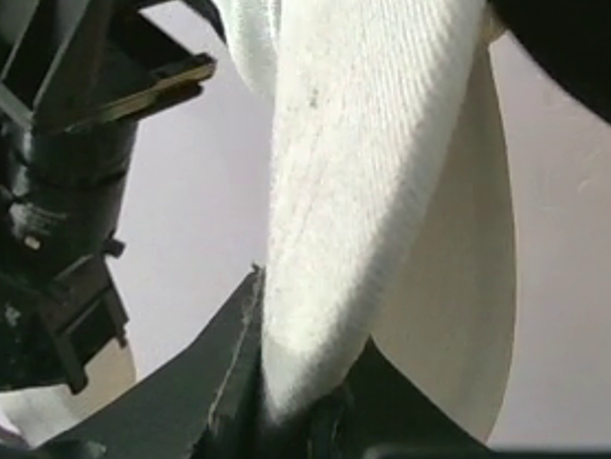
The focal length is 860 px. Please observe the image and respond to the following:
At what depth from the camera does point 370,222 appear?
8.9 cm

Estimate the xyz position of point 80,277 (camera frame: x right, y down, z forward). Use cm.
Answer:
(-12.0, 2.5, 46.4)

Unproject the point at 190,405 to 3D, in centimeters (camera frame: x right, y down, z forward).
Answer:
(-1.2, 1.8, 8.9)

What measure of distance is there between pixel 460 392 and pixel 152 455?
0.096 m

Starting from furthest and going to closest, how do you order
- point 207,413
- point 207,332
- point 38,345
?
1. point 38,345
2. point 207,332
3. point 207,413

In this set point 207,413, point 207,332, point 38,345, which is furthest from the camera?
point 38,345

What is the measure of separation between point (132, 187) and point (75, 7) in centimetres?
59.2

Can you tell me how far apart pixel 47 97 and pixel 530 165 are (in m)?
0.503

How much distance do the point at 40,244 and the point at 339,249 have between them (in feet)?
1.222

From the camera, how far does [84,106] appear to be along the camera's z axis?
333mm

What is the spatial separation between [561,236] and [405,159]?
0.682 metres

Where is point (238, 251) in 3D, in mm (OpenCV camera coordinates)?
(-66, 21, 868)

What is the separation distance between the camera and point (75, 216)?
427mm

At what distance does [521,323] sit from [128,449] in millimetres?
720

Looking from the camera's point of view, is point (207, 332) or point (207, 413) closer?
point (207, 413)

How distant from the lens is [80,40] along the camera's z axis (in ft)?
1.009

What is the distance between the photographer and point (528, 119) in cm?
72.2

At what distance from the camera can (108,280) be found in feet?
1.596

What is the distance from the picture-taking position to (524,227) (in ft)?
2.436

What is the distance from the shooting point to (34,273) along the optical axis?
0.440m

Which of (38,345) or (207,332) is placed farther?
(38,345)

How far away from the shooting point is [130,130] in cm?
40.7
